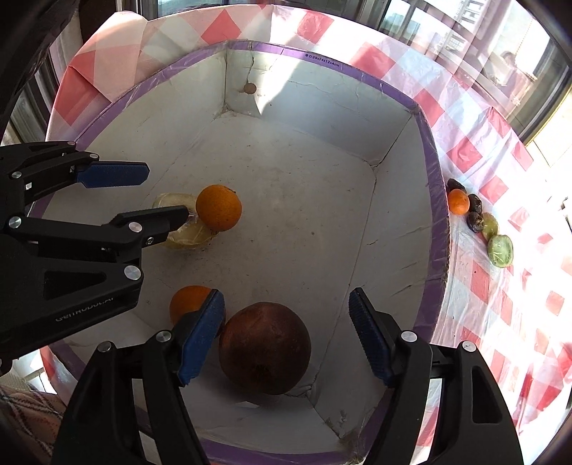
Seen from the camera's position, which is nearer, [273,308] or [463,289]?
[273,308]

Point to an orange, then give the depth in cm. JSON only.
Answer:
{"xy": [218, 207], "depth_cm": 15.9}

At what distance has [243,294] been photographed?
0.613 ft

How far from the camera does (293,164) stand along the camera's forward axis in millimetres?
255

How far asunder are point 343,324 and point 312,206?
0.125 metres

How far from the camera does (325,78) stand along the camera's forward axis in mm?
204

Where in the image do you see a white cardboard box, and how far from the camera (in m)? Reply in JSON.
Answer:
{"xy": [321, 61], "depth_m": 0.188}

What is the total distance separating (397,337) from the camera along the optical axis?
7.2cm

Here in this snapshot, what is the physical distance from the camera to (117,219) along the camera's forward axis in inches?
3.20

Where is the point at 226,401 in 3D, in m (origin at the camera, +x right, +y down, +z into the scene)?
(-0.040, 0.108, 0.112)

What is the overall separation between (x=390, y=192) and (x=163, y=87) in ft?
0.833

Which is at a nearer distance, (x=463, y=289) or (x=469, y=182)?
(x=463, y=289)

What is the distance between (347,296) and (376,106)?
0.692 ft

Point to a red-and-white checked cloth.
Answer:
(482, 151)

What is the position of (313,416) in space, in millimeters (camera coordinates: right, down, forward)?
(18, 120, 111)

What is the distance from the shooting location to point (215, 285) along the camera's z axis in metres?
0.186

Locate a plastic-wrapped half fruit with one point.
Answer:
[178,201]

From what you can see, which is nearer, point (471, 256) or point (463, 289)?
point (463, 289)

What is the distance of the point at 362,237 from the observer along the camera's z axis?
0.750ft

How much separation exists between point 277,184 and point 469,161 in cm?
34.2

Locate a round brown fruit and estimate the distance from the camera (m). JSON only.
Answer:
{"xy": [265, 347], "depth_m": 0.121}

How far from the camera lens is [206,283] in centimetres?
18.5
